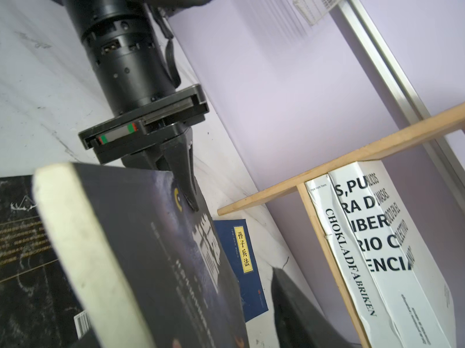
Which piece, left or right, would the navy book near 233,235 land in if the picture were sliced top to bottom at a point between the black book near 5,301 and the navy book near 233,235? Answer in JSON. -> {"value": "right"}
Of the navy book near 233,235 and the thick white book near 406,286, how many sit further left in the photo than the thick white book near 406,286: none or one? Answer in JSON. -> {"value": "one"}
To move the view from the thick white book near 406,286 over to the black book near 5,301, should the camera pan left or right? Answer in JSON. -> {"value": "left"}
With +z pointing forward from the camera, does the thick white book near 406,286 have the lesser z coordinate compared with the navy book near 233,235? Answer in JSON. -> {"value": "yes"}
